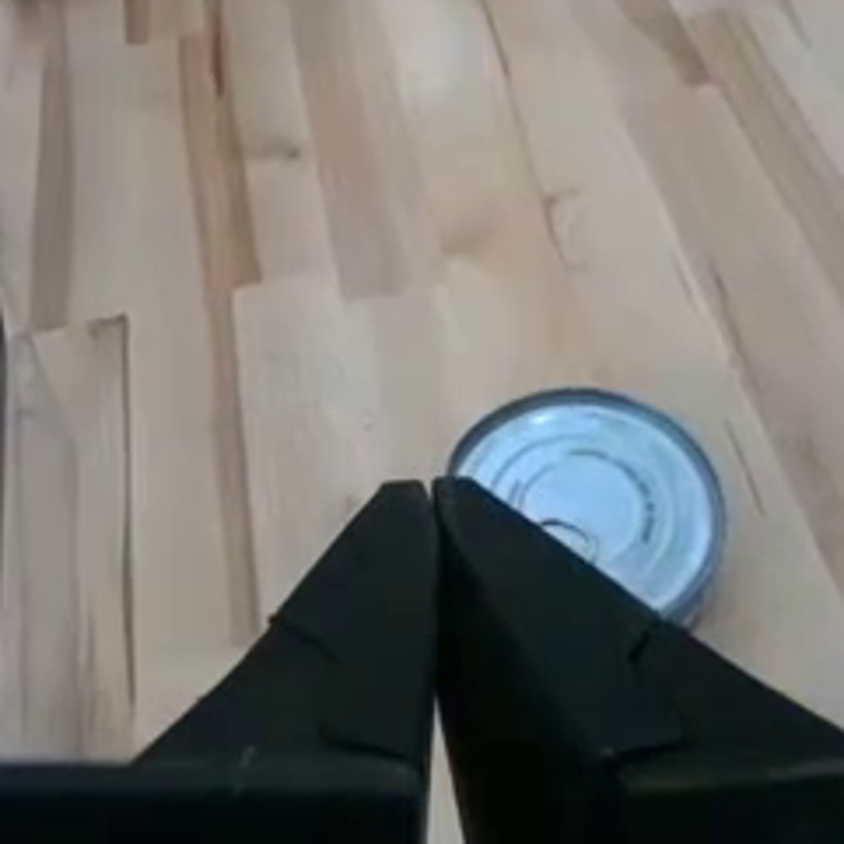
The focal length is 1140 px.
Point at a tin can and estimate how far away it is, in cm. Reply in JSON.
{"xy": [579, 453], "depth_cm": 35.6}
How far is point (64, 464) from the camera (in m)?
0.425
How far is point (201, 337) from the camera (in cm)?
45.3
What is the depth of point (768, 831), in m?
0.044
